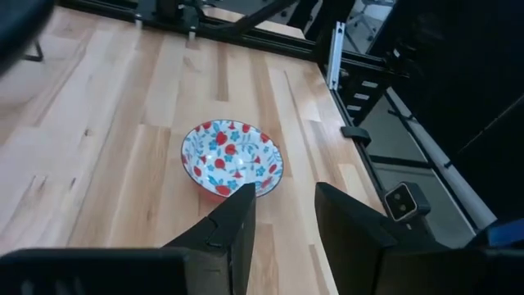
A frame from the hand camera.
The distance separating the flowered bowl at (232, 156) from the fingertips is 258 mm.
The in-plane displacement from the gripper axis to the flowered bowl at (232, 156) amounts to 54 mm to the left and 77 mm down.
